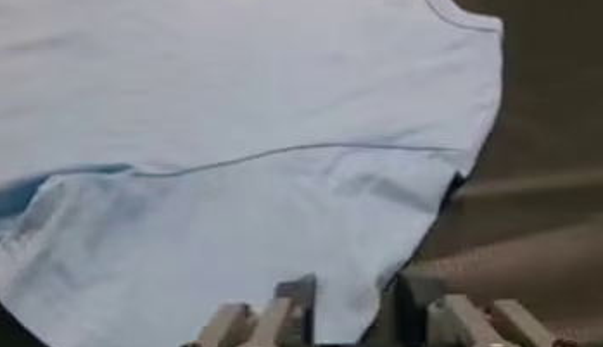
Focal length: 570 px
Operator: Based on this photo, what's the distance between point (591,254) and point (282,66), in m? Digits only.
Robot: 0.213
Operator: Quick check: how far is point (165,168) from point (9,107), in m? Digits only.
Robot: 0.132
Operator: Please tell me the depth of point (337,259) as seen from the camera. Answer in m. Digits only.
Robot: 0.237
